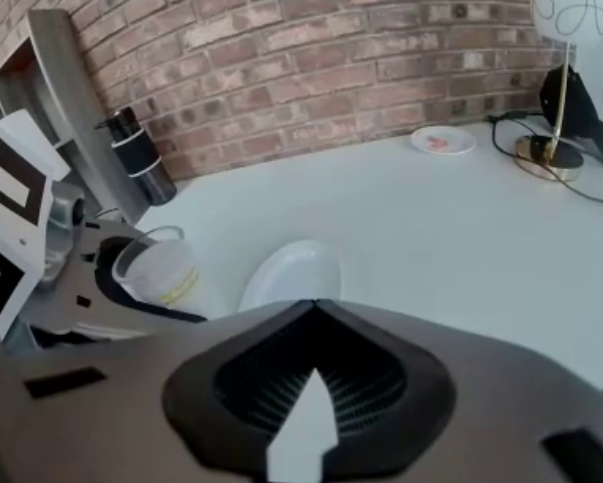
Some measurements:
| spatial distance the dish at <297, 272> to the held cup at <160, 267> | 20.5 cm |
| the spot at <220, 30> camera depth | 36.7 cm |
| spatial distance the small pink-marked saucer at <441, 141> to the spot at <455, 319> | 41.3 cm |
